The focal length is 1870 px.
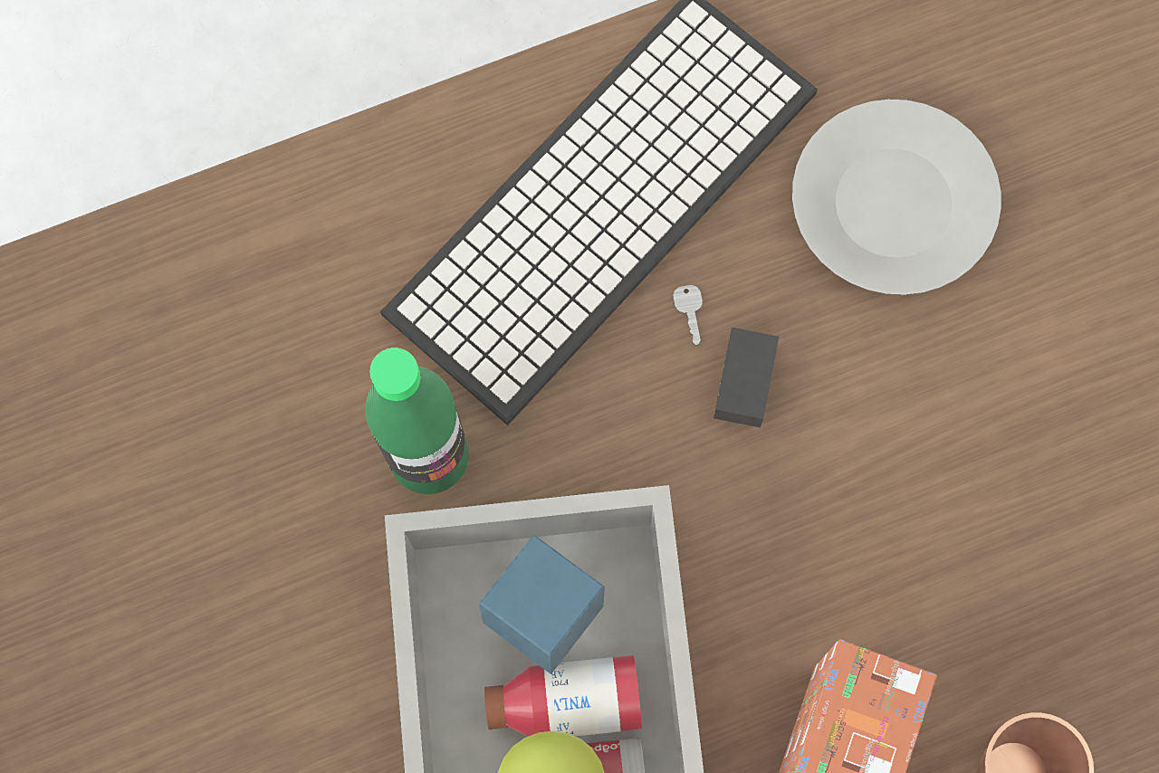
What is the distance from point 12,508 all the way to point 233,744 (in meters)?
0.245

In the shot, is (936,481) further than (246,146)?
No

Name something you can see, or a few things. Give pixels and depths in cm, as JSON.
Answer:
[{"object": "keyboard", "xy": [598, 205], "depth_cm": 142.7}, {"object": "block", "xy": [542, 604], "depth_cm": 125.8}]

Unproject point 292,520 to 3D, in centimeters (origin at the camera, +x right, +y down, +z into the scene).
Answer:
(-21.3, 9.9, 138.4)

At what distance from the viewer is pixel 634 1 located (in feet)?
7.817

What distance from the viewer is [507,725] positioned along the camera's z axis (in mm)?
1309

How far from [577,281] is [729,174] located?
0.478 ft

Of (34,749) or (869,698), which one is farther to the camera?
(34,749)

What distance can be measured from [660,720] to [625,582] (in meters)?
0.103

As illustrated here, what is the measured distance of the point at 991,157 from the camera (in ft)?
4.757

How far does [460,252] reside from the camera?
4.654 ft

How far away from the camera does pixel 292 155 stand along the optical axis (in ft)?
4.790

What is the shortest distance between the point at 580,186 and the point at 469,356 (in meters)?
0.160

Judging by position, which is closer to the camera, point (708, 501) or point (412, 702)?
point (412, 702)

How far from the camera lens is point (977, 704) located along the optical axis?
4.395 ft

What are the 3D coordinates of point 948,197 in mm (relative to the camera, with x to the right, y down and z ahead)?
(284, -145, 1437)

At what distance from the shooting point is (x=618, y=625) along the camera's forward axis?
1.356 m

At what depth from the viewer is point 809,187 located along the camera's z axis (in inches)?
56.30
